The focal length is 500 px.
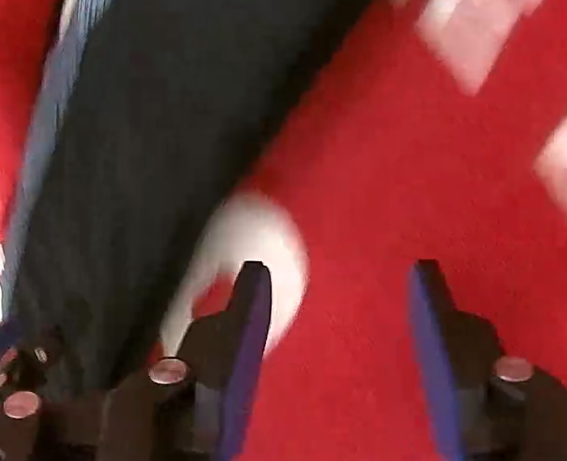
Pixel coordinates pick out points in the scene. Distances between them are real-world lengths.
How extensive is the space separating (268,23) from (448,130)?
82 millimetres

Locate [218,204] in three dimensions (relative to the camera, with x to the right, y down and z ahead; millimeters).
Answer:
(-30, -12, 228)

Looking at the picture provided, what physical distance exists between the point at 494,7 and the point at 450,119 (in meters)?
0.041

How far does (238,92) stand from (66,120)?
0.418 ft

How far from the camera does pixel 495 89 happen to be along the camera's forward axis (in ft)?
0.477

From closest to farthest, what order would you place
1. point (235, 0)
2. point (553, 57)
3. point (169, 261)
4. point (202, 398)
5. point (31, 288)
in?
point (202, 398), point (553, 57), point (235, 0), point (169, 261), point (31, 288)

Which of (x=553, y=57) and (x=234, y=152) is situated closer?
(x=553, y=57)

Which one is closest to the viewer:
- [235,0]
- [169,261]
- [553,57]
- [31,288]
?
[553,57]

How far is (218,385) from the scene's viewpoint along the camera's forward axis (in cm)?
8.5

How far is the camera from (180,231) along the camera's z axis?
24.0cm

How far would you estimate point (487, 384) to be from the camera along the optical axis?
0.263 ft

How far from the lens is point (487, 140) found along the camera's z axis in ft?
0.491

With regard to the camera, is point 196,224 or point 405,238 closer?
point 405,238

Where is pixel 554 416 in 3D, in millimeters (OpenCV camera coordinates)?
(42, 32, 68)

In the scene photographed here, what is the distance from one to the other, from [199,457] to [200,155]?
0.159m

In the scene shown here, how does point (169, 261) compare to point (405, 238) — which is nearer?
point (405, 238)

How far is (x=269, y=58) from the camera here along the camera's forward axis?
7.45 inches

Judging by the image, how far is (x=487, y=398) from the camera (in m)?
0.079

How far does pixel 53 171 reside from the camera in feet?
0.951

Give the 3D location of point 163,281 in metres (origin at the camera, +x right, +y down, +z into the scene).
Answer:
(-0.063, 0.028, 0.258)

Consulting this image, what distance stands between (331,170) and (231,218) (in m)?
0.059

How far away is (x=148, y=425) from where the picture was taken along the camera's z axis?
0.075 meters

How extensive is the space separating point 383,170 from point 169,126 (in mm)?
103
